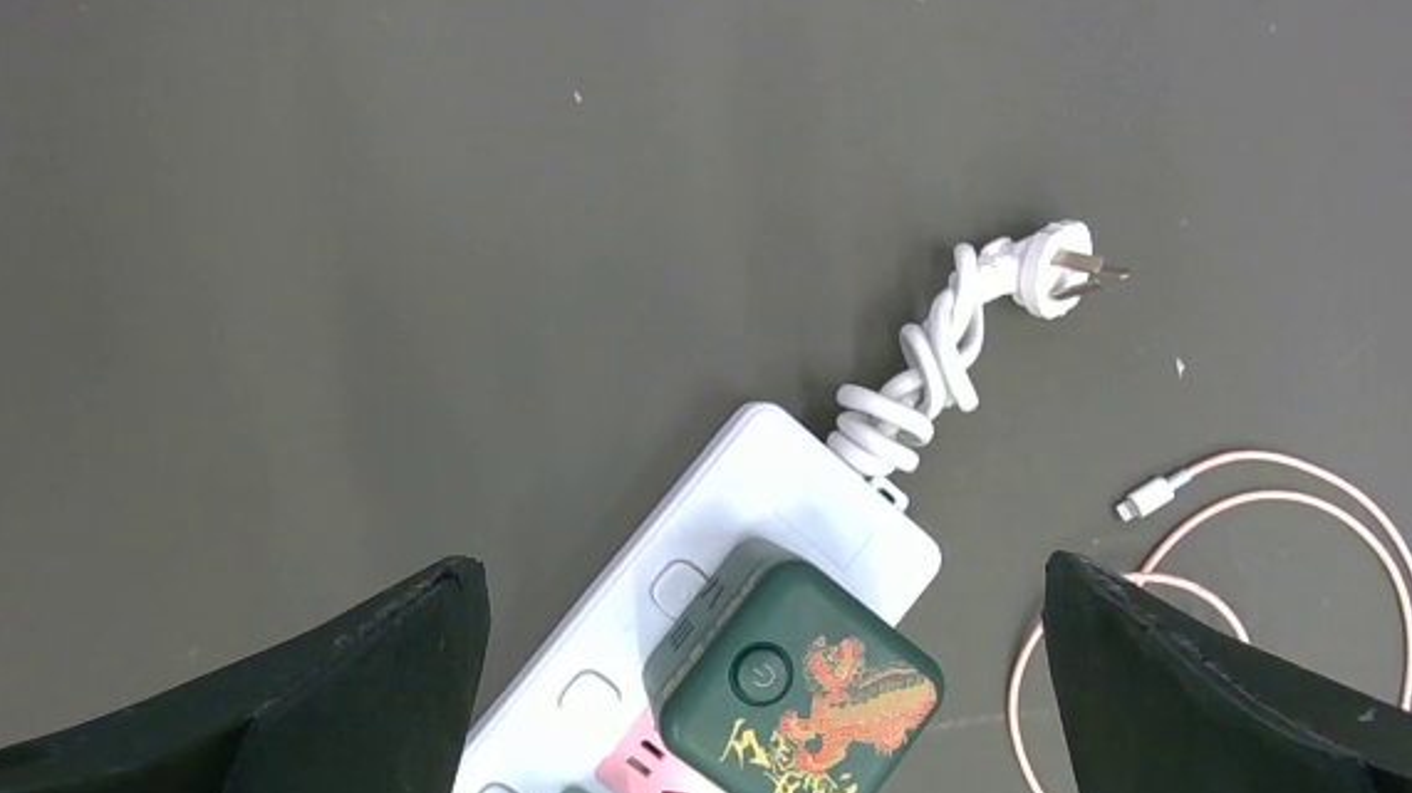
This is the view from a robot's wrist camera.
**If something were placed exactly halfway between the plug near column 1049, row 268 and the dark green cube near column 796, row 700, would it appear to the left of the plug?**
yes

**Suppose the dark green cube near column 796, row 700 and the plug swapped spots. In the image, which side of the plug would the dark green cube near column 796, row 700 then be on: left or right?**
right

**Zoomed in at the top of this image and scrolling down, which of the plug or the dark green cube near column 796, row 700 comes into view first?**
the plug

